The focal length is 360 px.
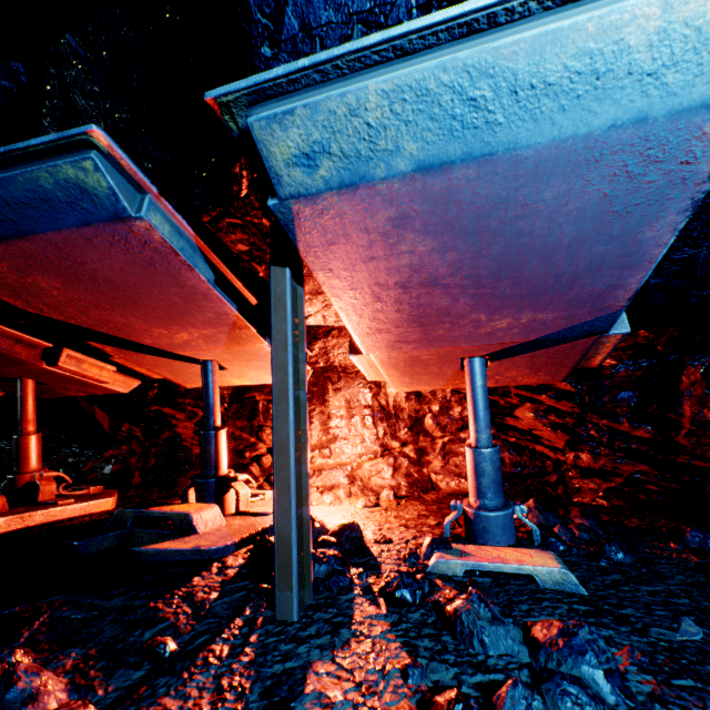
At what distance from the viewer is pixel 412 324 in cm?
236

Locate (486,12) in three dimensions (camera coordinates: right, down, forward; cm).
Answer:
(37, -97, 100)

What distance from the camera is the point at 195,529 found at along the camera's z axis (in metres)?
2.74

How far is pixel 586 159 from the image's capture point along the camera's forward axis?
4.11 feet

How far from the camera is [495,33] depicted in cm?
105

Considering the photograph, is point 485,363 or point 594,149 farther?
point 485,363

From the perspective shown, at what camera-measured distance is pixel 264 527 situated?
292 centimetres

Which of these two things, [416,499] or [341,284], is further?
[416,499]

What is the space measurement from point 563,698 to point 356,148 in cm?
203

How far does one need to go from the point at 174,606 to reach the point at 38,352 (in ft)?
11.5

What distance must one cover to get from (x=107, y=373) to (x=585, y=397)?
20.0 ft

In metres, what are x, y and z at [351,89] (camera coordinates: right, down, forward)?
(-0.01, -0.88, 1.17)

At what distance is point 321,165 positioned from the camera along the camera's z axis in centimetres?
136

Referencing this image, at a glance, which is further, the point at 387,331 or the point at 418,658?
the point at 387,331

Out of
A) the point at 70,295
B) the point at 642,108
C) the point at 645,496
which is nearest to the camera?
the point at 642,108

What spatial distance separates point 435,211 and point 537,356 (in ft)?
5.76

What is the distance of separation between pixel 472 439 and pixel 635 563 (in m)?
1.26

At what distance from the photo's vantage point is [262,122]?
1.28m

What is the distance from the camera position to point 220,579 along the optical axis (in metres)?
2.12

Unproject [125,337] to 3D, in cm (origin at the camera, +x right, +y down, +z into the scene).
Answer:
(-204, -15, 317)

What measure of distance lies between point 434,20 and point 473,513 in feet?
9.30

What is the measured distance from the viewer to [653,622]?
1.69 metres

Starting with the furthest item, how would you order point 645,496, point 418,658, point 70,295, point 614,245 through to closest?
point 645,496 → point 70,295 → point 614,245 → point 418,658
